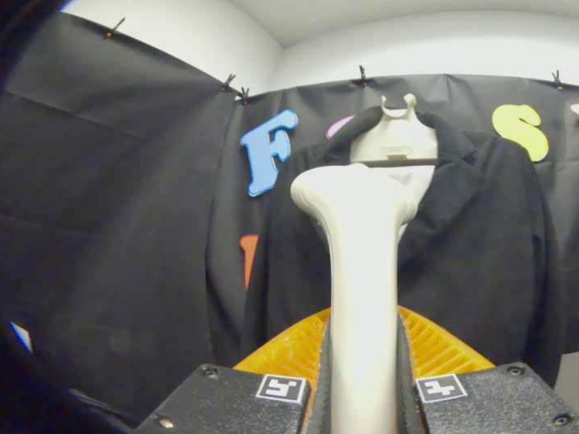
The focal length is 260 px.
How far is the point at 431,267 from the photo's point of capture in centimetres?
25.4

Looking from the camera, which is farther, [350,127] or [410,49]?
[410,49]

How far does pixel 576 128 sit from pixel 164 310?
157.3cm

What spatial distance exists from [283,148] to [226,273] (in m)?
0.544

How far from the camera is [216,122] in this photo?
1.026 meters

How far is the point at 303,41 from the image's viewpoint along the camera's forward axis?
1637 mm

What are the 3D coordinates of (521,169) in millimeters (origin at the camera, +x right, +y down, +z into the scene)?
(297, -71, 237)

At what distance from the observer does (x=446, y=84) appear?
2.350ft

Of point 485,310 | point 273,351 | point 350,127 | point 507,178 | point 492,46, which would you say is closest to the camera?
point 273,351

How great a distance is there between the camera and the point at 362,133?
37.8 cm

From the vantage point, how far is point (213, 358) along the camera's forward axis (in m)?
0.824

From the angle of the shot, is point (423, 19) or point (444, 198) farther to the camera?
point (423, 19)

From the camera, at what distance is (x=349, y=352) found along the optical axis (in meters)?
0.099

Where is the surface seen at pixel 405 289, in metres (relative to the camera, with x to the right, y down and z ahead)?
(0.125, 0.097, 0.264)

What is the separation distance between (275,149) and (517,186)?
818 millimetres

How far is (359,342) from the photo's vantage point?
101 millimetres

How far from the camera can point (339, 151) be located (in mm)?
360

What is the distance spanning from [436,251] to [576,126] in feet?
2.894

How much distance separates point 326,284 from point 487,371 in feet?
0.849

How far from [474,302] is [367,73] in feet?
3.572

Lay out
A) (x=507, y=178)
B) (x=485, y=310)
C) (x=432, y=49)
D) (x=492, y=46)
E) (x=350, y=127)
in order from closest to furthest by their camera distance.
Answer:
(x=485, y=310) → (x=507, y=178) → (x=350, y=127) → (x=492, y=46) → (x=432, y=49)

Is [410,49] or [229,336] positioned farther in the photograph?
[410,49]

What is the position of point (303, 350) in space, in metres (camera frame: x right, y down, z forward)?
(0.002, 0.066, 0.100)
